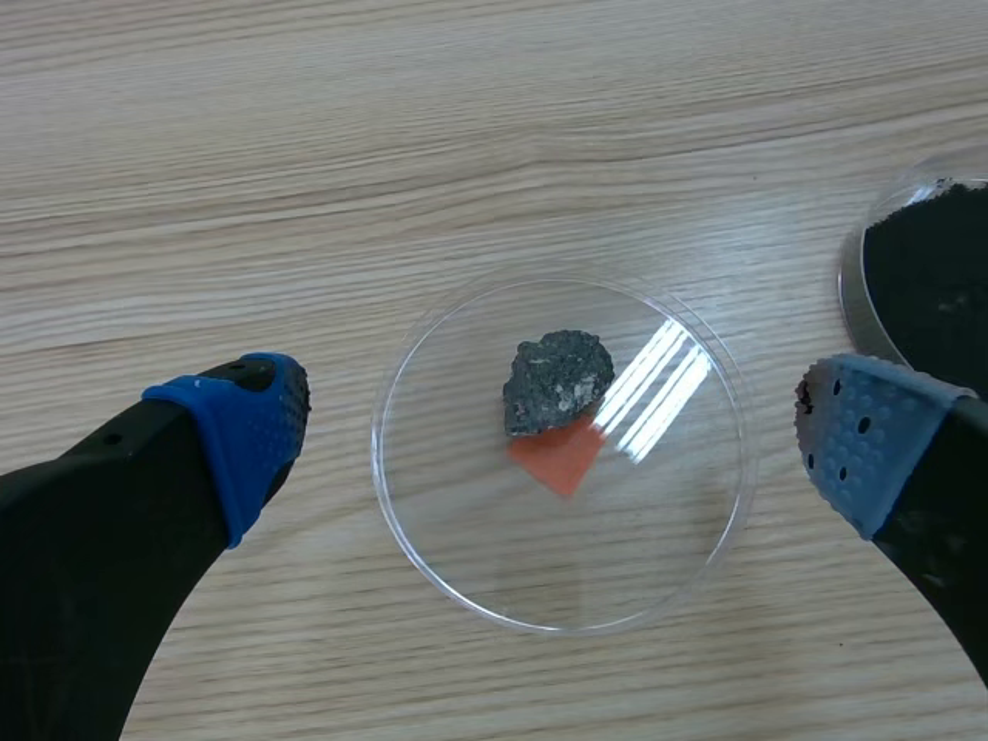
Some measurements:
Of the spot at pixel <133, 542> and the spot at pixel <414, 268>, the spot at pixel <414, 268> is lower.
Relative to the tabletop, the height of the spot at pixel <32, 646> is 8.4 cm.
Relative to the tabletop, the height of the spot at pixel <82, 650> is 7.7 cm.
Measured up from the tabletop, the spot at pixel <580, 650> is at 0.0 cm.
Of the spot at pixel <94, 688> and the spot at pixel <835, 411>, the spot at pixel <835, 411> is lower.
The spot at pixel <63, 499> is 8.6 cm above the tabletop.
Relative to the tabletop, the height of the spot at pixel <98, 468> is 8.2 cm.
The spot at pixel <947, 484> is 6.9 cm above the tabletop.
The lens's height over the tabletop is 14.7 cm.
